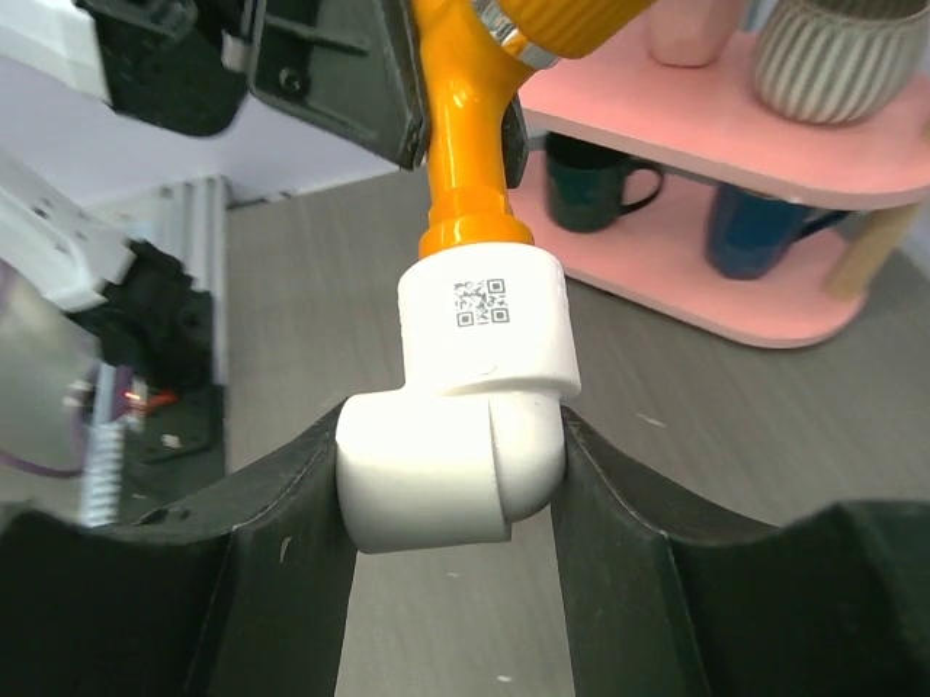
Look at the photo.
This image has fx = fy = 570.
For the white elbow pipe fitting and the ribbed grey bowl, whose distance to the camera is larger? the ribbed grey bowl
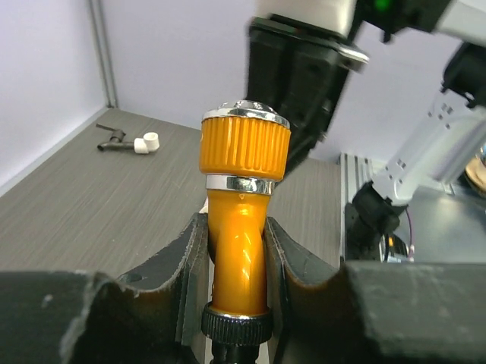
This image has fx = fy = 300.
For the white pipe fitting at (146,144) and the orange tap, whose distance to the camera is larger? the white pipe fitting
